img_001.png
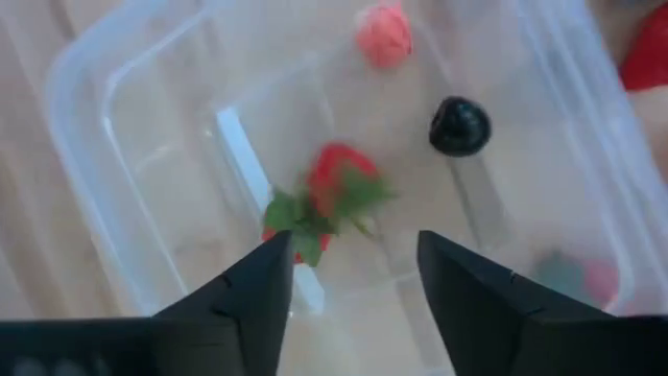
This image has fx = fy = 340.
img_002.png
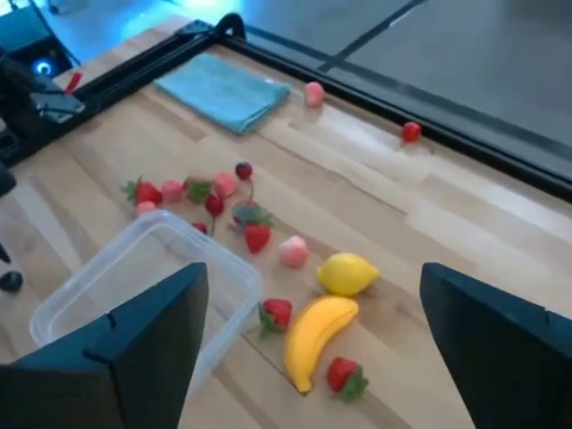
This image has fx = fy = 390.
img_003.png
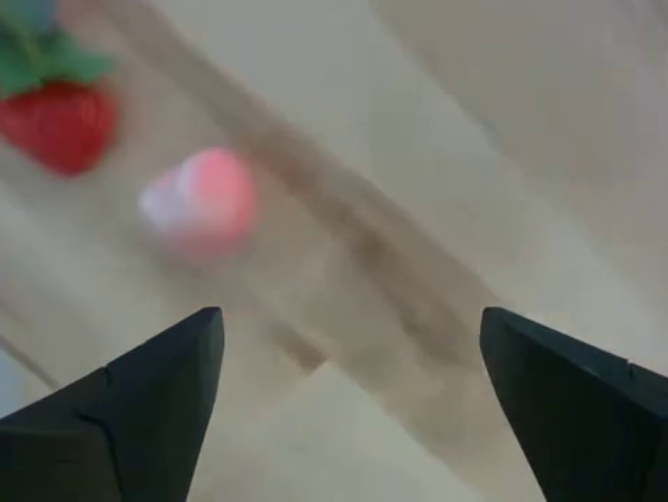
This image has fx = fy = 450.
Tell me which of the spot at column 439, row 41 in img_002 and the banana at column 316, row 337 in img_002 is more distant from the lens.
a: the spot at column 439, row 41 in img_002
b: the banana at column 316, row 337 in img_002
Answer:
a
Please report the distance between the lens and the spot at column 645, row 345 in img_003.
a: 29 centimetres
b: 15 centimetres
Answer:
b
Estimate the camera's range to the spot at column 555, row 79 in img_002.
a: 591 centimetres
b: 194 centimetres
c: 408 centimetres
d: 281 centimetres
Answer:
b
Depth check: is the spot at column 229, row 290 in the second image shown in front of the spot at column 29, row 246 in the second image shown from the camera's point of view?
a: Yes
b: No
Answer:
a
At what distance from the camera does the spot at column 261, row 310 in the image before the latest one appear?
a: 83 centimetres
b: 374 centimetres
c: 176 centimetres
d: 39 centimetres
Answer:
d
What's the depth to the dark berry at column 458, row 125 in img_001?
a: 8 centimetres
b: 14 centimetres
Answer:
b
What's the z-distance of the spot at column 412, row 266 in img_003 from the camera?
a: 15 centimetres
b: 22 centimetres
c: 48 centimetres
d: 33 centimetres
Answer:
a
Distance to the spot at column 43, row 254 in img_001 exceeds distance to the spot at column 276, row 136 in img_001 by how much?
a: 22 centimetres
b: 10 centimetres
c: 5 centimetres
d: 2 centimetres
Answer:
c
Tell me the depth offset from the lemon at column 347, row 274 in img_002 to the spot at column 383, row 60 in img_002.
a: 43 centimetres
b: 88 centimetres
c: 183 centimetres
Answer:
c
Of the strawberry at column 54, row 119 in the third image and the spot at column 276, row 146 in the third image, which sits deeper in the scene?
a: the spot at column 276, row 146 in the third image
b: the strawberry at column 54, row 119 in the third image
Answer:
a
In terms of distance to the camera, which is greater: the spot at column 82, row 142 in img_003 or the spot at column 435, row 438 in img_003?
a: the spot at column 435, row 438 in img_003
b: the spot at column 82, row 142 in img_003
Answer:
a
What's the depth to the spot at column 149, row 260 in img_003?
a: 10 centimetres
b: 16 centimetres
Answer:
b
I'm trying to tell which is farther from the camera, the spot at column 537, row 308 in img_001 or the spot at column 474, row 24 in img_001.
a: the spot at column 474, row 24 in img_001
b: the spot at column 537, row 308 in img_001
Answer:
a
